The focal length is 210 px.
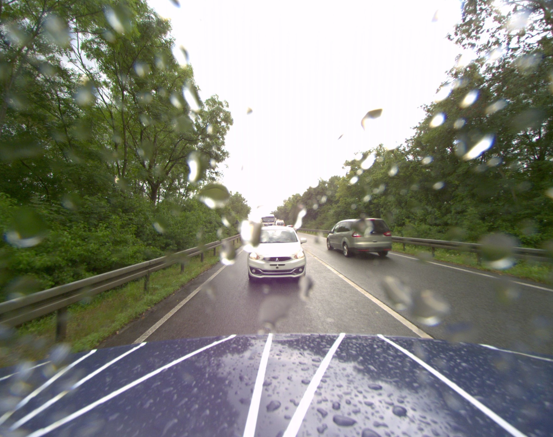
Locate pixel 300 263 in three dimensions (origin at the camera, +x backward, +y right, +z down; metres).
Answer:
(-5.94, 0.67, 1.28)

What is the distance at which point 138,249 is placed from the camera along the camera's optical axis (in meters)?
6.73

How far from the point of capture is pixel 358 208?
26.5m

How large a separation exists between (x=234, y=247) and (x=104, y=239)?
10.7 meters

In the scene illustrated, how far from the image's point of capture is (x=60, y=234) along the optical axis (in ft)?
17.4

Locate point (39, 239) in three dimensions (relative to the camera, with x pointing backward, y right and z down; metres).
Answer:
(-4.22, -4.86, 0.44)

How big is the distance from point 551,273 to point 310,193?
136ft

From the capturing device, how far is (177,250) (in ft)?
30.7

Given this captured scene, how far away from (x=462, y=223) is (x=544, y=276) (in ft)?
18.8

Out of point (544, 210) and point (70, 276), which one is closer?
point (70, 276)

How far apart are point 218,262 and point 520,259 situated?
9836mm

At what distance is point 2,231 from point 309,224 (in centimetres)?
4269

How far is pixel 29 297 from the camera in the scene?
3.68 meters

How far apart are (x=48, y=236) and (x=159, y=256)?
3.18 metres

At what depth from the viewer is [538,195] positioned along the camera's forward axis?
9331 millimetres

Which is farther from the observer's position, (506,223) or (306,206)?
(306,206)

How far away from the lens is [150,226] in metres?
9.79

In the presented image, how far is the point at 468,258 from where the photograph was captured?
8859 millimetres

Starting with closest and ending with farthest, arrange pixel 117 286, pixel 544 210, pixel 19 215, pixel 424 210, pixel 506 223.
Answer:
1. pixel 117 286
2. pixel 19 215
3. pixel 544 210
4. pixel 506 223
5. pixel 424 210

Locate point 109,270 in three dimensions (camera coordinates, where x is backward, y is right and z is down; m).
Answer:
(-5.42, -4.40, 1.38)

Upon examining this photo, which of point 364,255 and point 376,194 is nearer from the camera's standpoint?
point 364,255

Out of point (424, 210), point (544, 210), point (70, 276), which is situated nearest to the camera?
point (70, 276)

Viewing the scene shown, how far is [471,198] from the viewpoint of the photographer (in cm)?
1116
